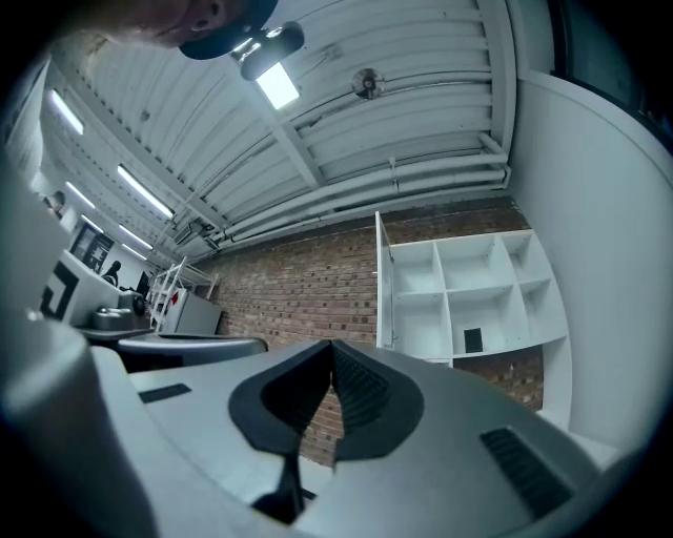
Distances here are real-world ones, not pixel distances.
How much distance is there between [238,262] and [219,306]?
76.7 cm

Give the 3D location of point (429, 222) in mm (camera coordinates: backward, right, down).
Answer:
(-1267, 825, -377)

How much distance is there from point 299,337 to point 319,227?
121.1cm

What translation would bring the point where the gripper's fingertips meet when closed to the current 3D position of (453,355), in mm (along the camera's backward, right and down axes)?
(-457, 536, 359)

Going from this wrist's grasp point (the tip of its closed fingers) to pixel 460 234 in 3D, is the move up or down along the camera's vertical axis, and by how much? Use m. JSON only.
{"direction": "up", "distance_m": 0.295}

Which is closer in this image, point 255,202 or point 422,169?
point 422,169

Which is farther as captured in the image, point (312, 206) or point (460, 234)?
point (312, 206)

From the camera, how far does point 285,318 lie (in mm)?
1382

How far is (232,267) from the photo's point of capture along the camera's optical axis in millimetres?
2236

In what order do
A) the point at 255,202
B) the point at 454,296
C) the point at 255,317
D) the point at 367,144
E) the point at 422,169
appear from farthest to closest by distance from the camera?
the point at 255,202, the point at 255,317, the point at 367,144, the point at 422,169, the point at 454,296

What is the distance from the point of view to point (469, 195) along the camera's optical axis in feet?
3.890

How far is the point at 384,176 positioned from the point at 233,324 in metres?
2.180

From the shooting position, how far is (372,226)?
4.956 ft

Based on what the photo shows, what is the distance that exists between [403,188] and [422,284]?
2.642ft

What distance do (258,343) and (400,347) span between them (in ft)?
3.200

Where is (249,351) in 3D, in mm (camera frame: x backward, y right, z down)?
(-103, -65, 66)

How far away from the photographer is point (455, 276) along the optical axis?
0.915 meters

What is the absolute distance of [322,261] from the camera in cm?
154.5

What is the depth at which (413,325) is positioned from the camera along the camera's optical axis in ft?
2.918

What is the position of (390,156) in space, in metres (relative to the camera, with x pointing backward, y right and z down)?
(-1.326, 0.527, -1.058)

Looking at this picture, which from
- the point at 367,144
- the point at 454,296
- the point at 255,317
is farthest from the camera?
the point at 255,317

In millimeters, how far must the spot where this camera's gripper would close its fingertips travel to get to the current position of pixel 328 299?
1223

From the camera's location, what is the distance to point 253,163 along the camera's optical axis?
1.498 metres

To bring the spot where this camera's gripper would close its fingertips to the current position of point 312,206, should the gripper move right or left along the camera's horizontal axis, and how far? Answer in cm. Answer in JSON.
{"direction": "left", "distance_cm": 23.5}

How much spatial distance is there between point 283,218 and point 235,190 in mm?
923

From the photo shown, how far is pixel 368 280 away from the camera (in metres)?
1.250
